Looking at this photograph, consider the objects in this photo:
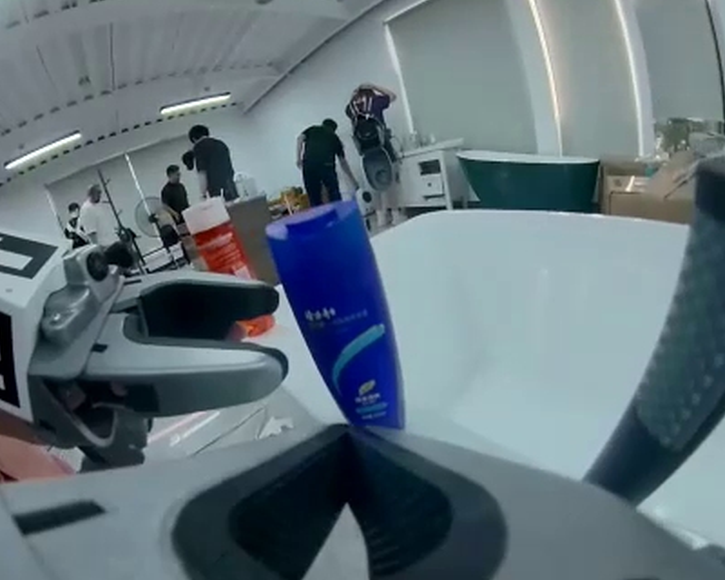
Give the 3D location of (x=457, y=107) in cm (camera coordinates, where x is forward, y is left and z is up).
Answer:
(266.7, -107.9, 206.0)

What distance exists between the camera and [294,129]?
4.331 metres

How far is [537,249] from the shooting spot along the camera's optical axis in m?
0.647

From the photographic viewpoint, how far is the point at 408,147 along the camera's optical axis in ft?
10.164

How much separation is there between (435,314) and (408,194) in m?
2.517

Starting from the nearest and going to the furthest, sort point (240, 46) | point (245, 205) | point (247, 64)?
point (245, 205) < point (240, 46) < point (247, 64)

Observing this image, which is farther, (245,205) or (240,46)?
(240,46)

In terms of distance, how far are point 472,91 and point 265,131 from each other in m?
4.039

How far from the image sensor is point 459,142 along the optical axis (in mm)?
2697

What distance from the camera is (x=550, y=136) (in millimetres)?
2164

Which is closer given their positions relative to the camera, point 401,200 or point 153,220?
point 401,200

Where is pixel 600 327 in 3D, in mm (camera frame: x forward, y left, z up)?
(555, -597, -93)

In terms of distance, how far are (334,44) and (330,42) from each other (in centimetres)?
7.4

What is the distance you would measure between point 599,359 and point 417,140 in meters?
3.186

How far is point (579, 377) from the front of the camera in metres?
0.610

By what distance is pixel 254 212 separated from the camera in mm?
1576

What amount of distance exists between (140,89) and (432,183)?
4013 millimetres

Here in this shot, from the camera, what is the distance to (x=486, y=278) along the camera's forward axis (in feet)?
2.544

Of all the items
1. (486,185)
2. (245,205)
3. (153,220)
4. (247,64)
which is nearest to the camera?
(245,205)

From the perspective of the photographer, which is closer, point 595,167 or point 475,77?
point 595,167

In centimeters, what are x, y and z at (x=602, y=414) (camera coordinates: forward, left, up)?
(52.9, -61.2, -31.6)

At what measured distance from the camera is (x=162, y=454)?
2.953ft

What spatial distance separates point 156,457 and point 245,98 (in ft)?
19.479
